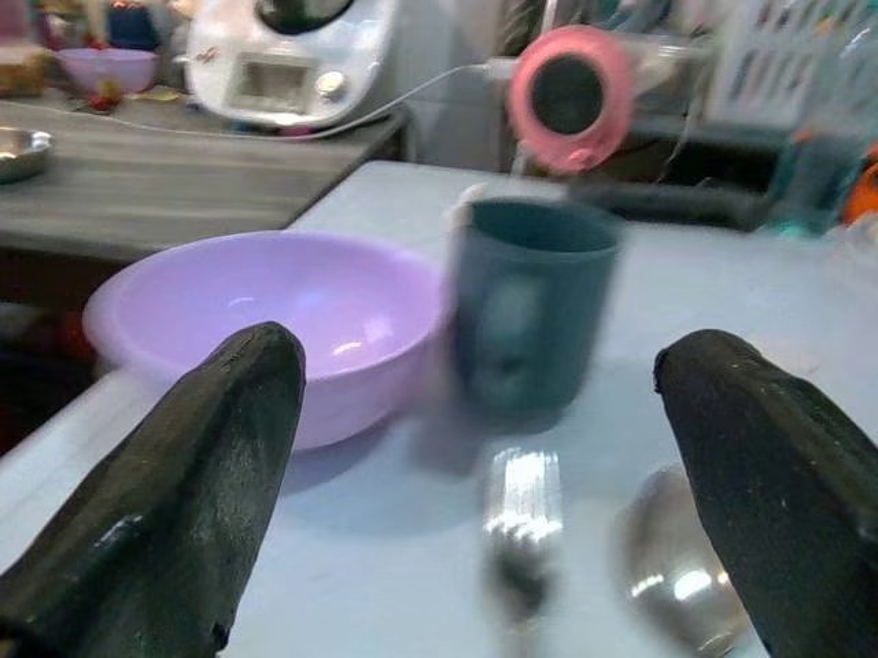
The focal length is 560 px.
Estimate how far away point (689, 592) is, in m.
0.183
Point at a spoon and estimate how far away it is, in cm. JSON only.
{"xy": [678, 583], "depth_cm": 18.5}
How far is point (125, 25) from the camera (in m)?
0.963
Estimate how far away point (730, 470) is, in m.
0.079
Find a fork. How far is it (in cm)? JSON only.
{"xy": [523, 507], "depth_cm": 22.3}
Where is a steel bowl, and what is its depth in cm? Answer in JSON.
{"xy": [29, 143], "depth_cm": 65.1}
